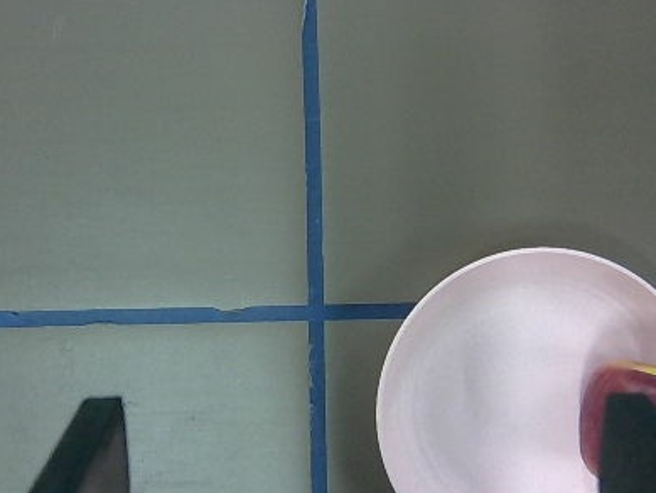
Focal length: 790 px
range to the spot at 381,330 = 0.49 meters.
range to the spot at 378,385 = 0.49 meters.
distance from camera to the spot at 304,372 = 0.49 meters.
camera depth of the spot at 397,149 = 0.49 meters.
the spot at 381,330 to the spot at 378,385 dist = 0.03 meters.
